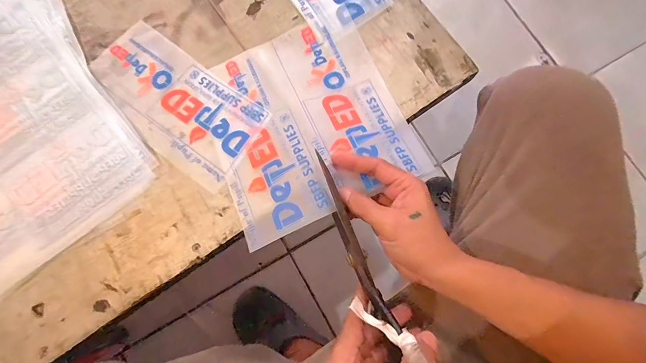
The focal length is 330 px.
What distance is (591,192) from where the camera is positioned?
334 millimetres

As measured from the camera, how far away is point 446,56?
39.3 centimetres

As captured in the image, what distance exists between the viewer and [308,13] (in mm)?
410

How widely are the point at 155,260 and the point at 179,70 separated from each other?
9.05 inches

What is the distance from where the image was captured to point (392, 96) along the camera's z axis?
0.385 m

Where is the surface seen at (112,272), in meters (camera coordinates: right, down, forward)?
(-0.224, 0.097, 0.351)

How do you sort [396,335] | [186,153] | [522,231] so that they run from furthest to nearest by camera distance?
[186,153] > [522,231] > [396,335]

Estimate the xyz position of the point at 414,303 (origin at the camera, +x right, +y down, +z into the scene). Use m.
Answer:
(0.097, 0.130, 0.350)

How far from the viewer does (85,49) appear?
41.5cm

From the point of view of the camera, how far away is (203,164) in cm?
37.9

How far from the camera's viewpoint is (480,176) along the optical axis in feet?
1.194

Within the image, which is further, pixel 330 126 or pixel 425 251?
pixel 330 126

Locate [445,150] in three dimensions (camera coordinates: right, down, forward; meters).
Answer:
(0.296, -0.075, 0.799)

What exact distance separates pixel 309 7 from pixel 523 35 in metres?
0.703

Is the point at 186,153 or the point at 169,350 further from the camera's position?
the point at 169,350

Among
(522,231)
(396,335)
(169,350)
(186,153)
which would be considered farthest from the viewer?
(169,350)

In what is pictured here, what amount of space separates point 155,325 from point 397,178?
0.634 metres

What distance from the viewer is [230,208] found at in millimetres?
363

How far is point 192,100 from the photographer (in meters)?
0.401

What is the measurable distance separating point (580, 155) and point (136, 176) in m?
0.476

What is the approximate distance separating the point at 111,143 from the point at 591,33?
1322mm

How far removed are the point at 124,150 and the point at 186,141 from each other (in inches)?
2.70

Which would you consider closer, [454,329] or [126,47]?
[454,329]
